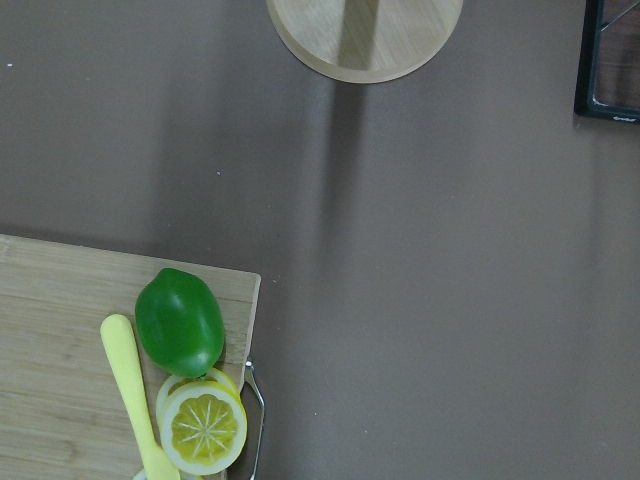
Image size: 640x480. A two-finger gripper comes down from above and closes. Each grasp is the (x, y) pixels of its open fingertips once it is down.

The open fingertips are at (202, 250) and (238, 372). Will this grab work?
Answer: No

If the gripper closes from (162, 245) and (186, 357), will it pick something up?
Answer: No

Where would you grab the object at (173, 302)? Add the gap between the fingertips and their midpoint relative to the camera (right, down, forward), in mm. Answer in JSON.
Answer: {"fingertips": [[136, 341], [235, 298]], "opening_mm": 73, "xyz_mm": [-92, 56, 316]}

